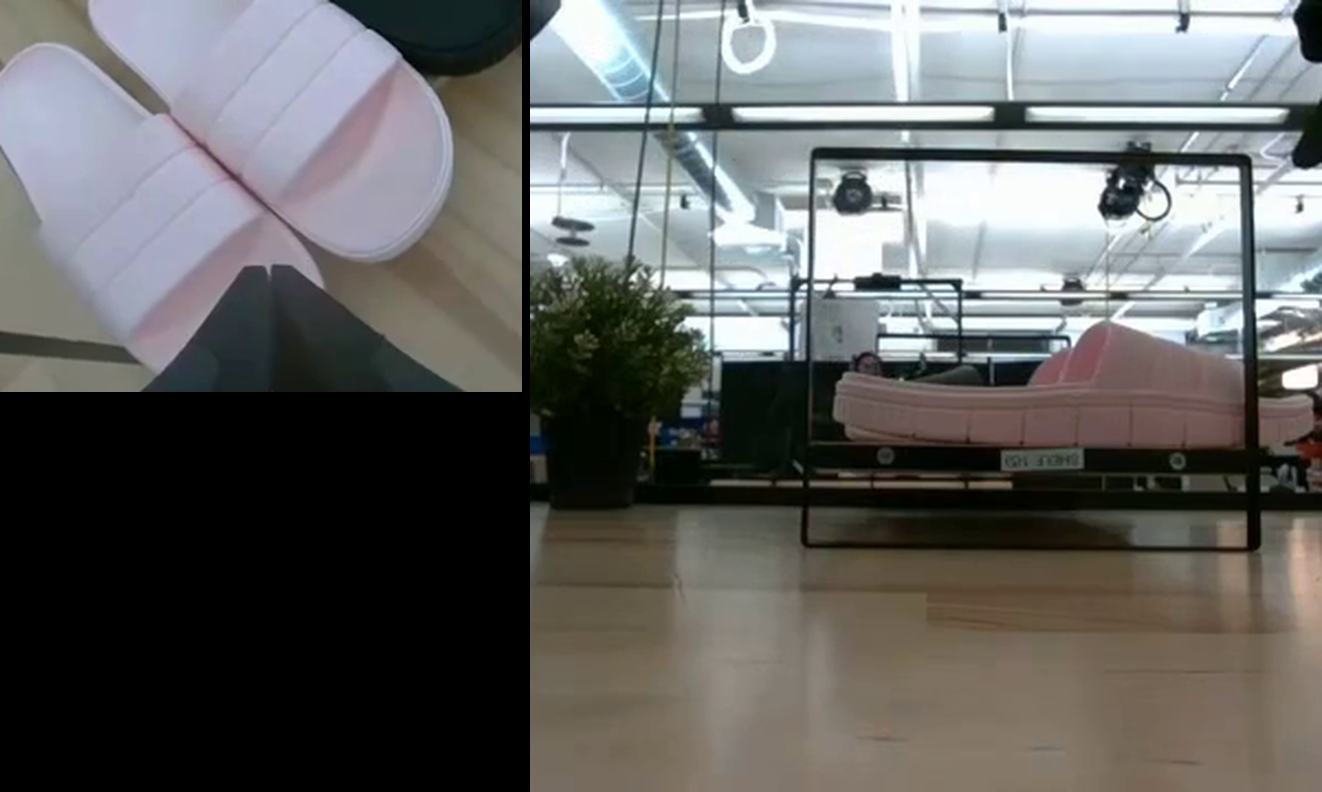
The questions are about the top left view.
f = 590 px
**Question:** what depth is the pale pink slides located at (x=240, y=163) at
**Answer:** 274 millimetres

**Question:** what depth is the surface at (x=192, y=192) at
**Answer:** 271 millimetres

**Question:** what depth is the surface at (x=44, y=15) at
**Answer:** 477 millimetres

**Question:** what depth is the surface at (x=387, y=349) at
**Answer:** 74 millimetres

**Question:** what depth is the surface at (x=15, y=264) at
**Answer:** 406 millimetres

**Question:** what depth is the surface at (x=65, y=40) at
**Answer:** 460 millimetres

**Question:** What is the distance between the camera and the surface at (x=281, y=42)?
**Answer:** 274 millimetres

